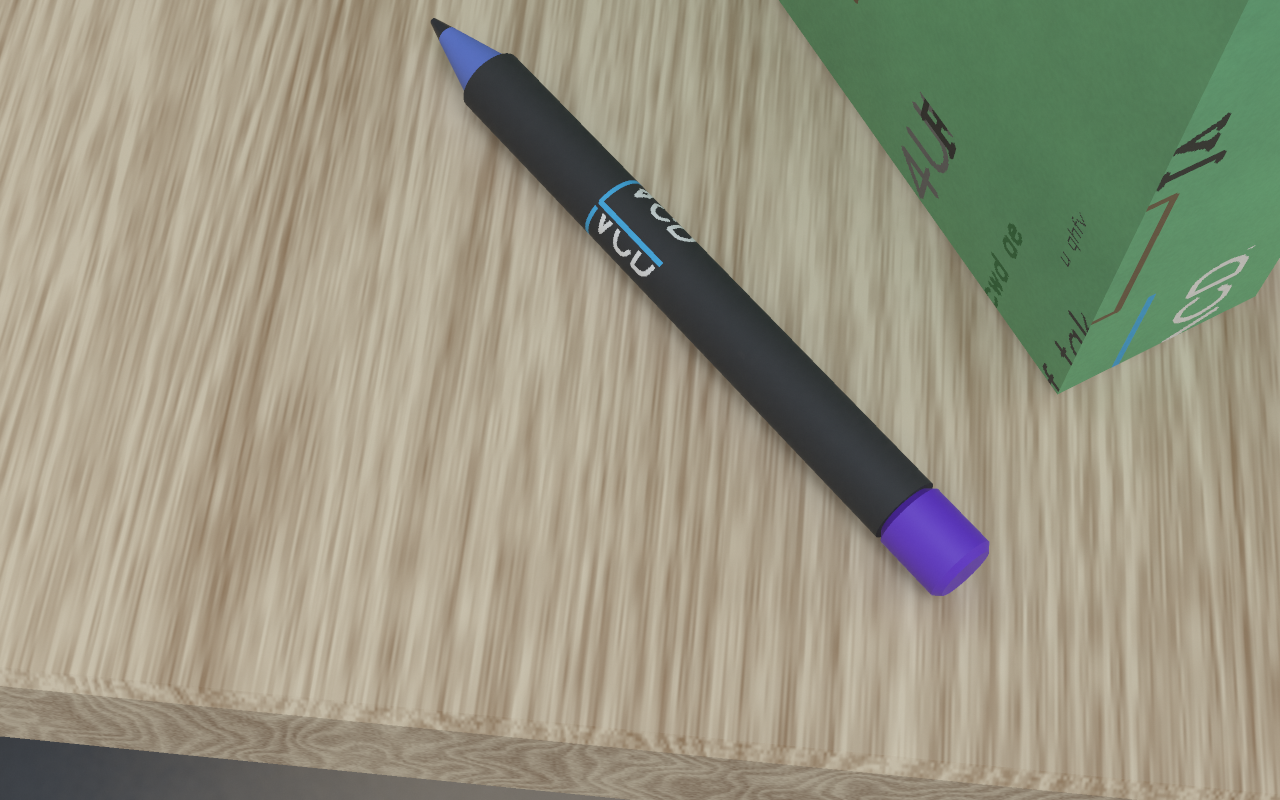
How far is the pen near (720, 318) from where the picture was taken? 25.4 cm.
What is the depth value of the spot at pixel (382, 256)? 26.9 cm.
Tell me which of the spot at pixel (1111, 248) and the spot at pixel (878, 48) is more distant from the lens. The spot at pixel (878, 48).
